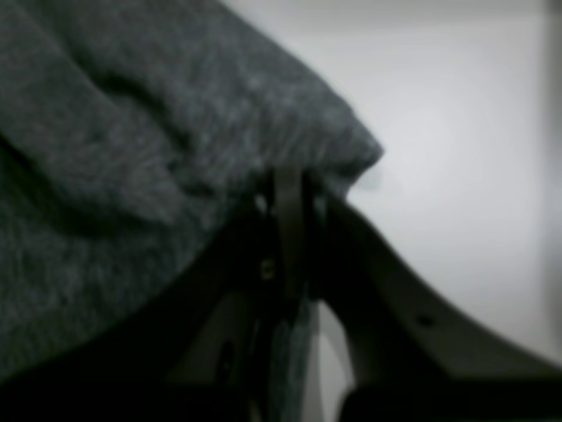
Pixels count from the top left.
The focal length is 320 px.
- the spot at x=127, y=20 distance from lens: 11 centimetres.
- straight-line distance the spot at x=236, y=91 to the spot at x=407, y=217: 7 centimetres.
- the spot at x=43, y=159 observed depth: 11 centimetres.
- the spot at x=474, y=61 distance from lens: 12 centimetres.
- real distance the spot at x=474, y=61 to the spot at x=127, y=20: 13 centimetres.
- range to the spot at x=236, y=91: 11 centimetres.
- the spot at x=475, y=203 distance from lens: 11 centimetres.
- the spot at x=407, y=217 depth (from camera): 11 centimetres.
